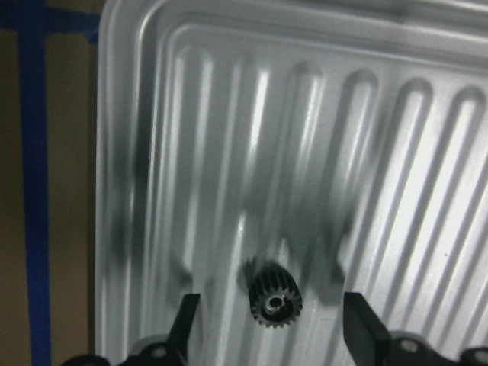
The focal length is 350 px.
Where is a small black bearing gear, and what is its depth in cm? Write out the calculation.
Position in the image: (275, 297)
Edge pixels: (260, 271), (286, 323)
Span in the image = sqrt((286 - 260)^2 + (323 - 271)^2) = 58 px
Actual span ≈ 2.3 cm
Distance = focal length * actual span / span in the image = 350 * 2.3 / 58 = 13.9 cm
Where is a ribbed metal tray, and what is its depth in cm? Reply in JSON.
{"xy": [307, 136], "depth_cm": 13.3}
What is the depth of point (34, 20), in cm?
12.3
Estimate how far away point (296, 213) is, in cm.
14.3
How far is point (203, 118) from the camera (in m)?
0.13
